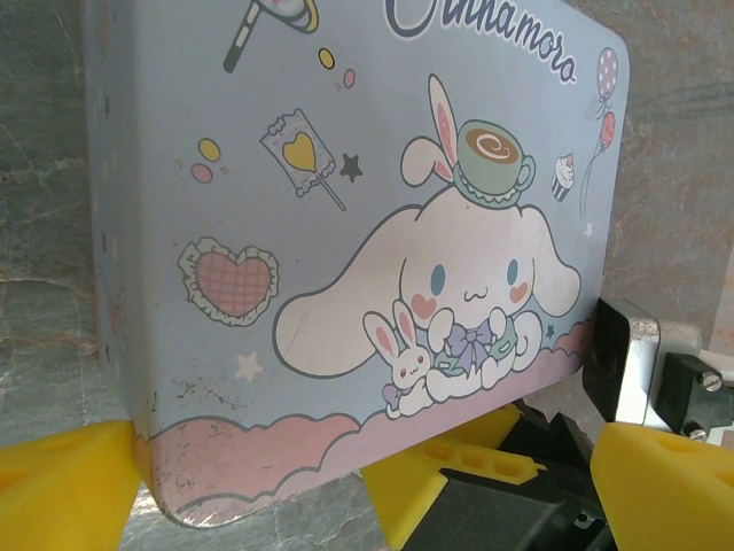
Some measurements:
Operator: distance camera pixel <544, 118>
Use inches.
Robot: 5.4 in
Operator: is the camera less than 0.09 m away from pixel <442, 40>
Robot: no
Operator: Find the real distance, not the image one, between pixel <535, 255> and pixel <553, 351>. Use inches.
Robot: 1.6 in
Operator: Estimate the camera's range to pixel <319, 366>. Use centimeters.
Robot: 10.4 cm
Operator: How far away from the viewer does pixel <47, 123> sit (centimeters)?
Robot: 12.3 cm
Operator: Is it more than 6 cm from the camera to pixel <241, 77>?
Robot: yes
